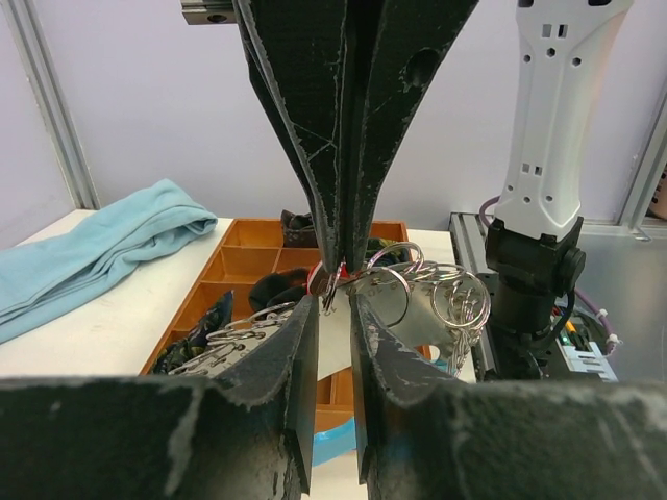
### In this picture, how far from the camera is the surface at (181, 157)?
Approx. 30.0 inches

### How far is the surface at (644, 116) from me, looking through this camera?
Approx. 24.3 inches

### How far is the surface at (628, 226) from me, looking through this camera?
Approx. 27.2 inches

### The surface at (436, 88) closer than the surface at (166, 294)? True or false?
False

